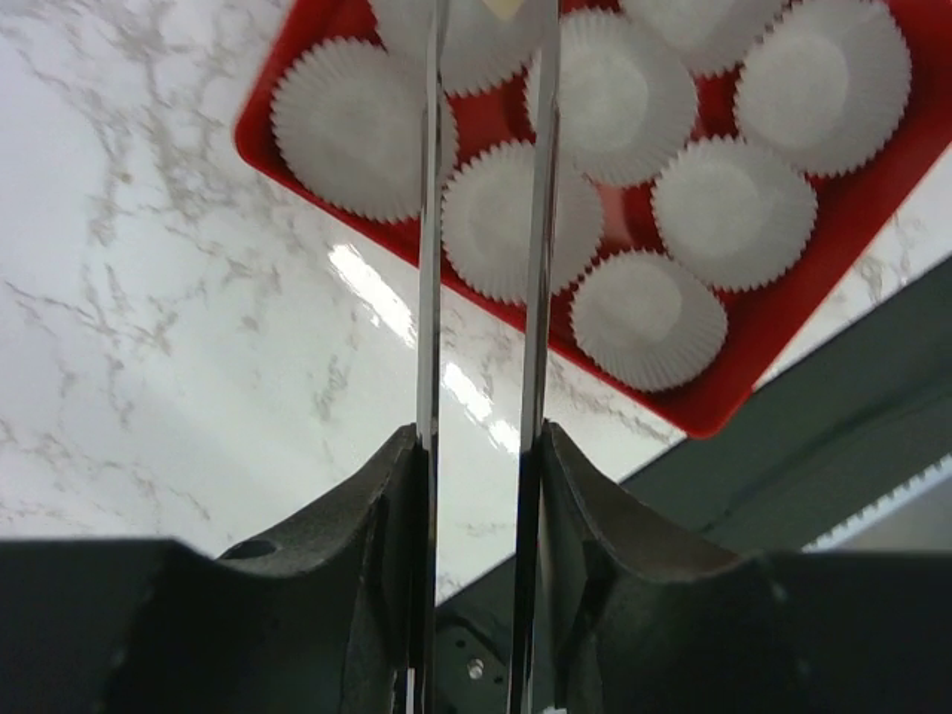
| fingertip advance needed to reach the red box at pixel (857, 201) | 5.7 inches |
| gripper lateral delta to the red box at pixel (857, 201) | 6.8 inches right |
